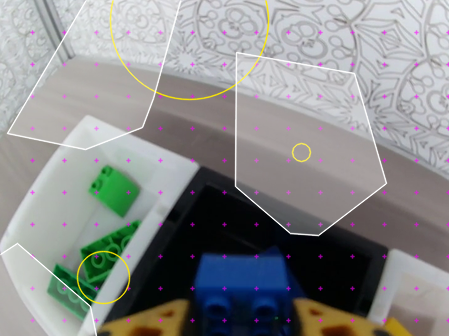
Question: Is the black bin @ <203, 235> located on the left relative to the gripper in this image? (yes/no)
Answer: yes

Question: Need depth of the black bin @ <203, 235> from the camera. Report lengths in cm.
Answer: 17 centimetres

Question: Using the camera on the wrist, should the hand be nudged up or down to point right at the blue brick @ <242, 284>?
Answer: up

